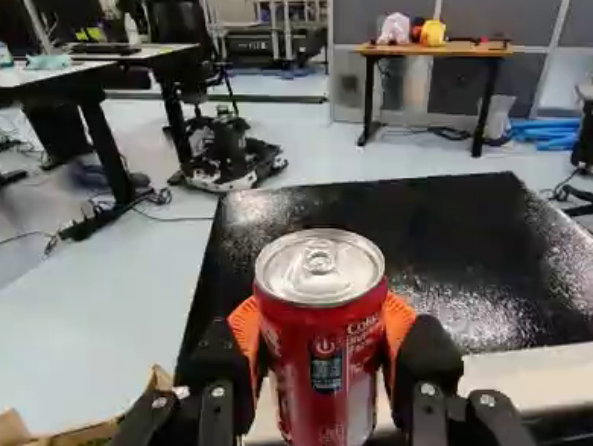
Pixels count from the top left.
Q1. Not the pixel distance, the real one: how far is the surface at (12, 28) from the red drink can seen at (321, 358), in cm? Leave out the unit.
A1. 231.3

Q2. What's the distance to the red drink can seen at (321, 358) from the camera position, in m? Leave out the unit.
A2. 0.154

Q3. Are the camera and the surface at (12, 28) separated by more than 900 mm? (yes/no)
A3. yes

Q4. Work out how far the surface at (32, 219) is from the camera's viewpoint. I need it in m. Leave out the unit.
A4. 2.238

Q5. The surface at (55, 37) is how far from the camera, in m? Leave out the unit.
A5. 2.009

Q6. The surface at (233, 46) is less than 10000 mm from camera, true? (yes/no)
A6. yes

